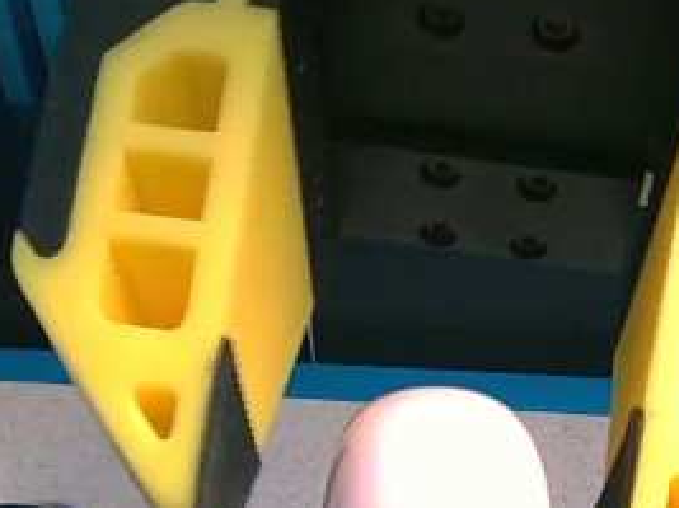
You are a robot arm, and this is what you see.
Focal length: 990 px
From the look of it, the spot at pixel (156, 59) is 121 mm from the camera.
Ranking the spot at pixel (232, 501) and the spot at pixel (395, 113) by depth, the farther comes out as the spot at pixel (395, 113).
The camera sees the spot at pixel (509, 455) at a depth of 79 mm.
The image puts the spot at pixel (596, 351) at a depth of 759 mm.
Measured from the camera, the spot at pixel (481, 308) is 772 mm away.
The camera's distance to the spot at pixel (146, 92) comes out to 121 mm.
